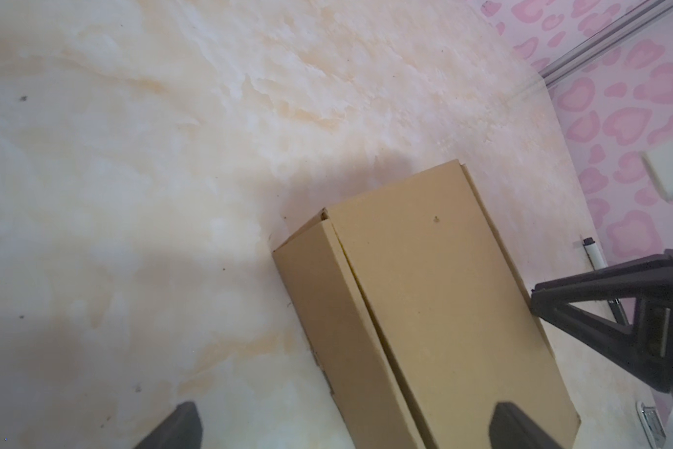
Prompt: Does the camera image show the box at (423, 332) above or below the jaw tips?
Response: above

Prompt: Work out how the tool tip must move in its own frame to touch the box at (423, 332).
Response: 4.1 cm to the right; 2.7 cm down; 6.3 cm forward

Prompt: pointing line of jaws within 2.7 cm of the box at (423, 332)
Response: no

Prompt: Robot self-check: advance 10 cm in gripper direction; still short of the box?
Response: no

